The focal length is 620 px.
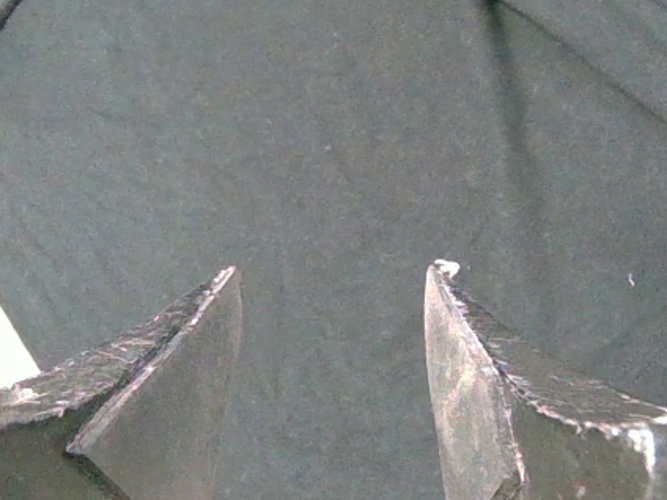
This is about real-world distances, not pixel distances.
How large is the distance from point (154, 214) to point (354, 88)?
134mm

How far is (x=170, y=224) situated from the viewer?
33.8 cm

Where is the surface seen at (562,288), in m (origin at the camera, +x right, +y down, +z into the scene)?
(0.092, 0.015, 0.246)

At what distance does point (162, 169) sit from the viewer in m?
0.340

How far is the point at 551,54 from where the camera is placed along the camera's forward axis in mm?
249

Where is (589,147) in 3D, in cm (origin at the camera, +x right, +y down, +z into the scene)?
(10.2, -4.1, 24.2)

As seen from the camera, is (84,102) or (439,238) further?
(84,102)

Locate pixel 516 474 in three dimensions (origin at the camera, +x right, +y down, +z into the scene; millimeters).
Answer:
(20, 24, 67)

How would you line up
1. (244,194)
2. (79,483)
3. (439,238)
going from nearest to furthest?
(79,483), (439,238), (244,194)

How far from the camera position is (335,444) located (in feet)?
0.960

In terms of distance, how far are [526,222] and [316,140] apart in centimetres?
10.7

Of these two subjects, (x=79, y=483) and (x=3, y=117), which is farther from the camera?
(x=3, y=117)

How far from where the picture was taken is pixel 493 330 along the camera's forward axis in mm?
106

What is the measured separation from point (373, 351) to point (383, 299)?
0.024 meters

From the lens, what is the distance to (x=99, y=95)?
363 mm

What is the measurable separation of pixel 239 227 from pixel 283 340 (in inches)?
2.43

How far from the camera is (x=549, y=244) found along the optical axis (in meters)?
0.249

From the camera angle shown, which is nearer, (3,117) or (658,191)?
(658,191)

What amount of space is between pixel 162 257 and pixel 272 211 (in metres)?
0.073

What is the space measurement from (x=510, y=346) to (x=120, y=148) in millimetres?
306

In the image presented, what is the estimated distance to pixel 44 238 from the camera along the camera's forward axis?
1.255 feet

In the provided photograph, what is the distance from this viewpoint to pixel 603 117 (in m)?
0.240

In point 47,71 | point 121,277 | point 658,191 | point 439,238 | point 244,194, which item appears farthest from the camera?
point 47,71
